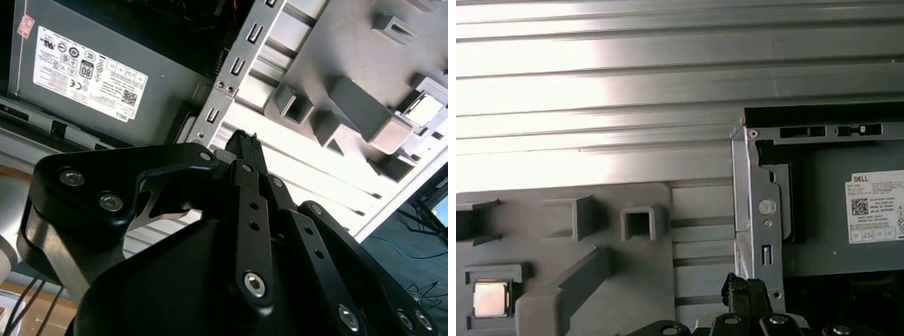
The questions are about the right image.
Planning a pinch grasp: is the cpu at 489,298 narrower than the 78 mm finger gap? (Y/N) Y
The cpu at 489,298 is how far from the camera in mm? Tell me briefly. Around 350 mm.
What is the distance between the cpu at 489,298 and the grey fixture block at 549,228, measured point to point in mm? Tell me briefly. Just about 83 mm.
